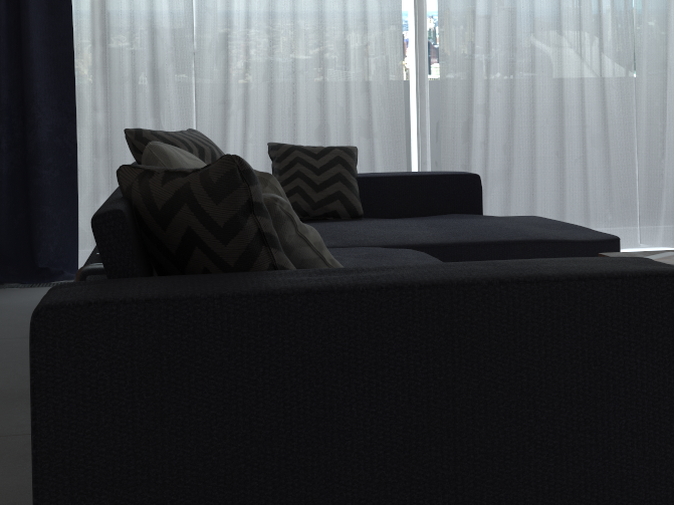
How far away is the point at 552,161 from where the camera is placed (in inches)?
190

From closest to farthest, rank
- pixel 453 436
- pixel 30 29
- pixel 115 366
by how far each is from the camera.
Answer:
1. pixel 115 366
2. pixel 453 436
3. pixel 30 29

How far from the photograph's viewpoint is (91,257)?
2.06 meters

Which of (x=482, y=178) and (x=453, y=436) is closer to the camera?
(x=453, y=436)

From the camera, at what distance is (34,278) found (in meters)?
4.38

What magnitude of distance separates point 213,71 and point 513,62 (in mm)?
1597

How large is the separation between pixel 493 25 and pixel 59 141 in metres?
2.36

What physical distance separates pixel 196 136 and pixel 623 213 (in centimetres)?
251

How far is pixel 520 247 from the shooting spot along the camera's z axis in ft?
10.9

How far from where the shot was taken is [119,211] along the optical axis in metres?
1.43

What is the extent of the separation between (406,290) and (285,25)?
3469 millimetres

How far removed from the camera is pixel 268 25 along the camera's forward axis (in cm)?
447

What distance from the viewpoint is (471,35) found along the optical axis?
4.60m

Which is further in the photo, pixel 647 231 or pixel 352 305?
pixel 647 231

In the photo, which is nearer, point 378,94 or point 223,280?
point 223,280

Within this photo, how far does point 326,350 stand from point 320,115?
11.1 feet

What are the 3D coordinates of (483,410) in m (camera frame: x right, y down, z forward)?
(0.22, 0.23, 1.36)

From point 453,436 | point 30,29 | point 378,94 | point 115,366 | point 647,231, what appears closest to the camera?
point 115,366

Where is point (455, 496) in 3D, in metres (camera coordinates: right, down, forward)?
(0.17, 0.35, 1.37)

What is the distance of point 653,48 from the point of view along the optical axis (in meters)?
4.89

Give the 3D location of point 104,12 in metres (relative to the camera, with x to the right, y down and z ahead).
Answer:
(-1.16, -1.20, 4.30)

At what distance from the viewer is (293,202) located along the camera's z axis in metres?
3.79

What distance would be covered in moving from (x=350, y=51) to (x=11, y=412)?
283 centimetres
